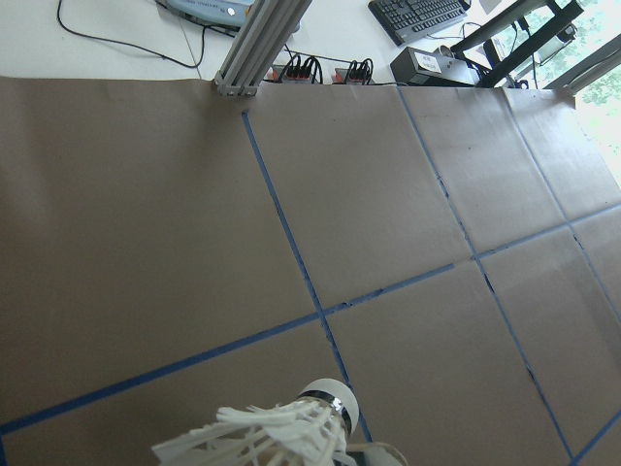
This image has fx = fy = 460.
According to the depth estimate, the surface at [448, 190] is seventy-seven centimetres from the camera.
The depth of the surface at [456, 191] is seventy-eight centimetres.
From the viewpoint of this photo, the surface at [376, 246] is sixty-six centimetres away.
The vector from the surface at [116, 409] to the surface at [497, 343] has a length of fifty-three centimetres.
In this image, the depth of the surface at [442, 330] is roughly sixty-five centimetres.
